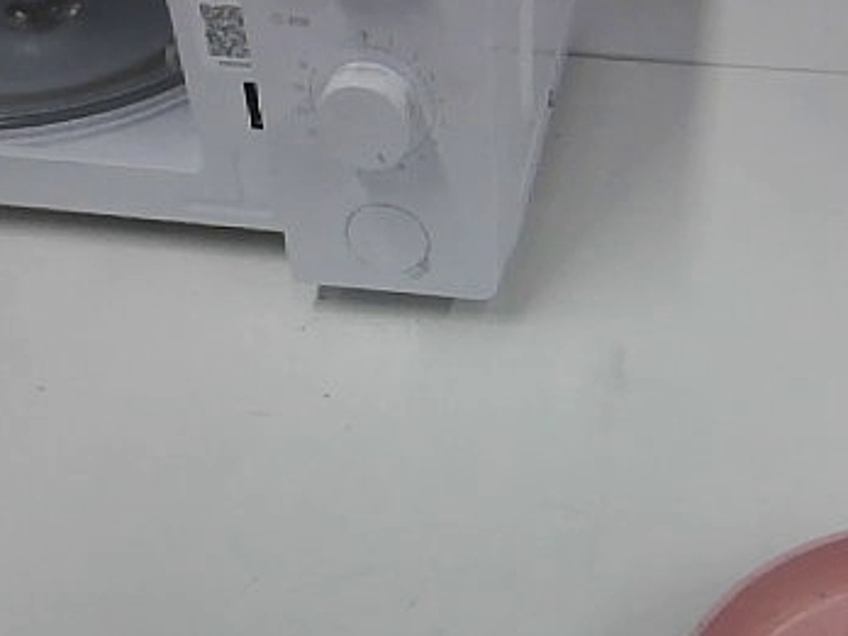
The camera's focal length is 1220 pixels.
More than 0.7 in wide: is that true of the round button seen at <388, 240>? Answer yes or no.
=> yes
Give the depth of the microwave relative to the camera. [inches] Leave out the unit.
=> 17.8
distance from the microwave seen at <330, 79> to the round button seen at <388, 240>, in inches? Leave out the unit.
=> 3.0
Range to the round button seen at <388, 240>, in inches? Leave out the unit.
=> 19.9
